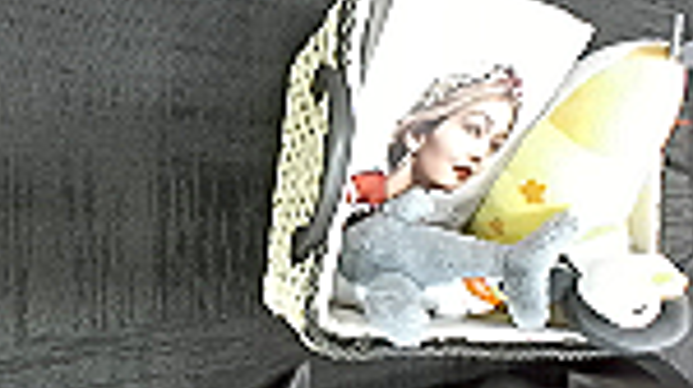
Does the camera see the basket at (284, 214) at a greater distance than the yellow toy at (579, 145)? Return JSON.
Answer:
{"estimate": true}
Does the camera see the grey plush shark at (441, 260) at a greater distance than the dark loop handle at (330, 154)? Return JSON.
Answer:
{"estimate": true}
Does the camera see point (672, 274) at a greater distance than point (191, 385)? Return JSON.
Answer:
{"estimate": false}
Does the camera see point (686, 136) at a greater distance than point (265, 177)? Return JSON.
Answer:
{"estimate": true}
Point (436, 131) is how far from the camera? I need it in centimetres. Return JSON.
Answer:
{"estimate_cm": 35.7}
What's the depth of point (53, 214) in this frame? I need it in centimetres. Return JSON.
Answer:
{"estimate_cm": 38.2}
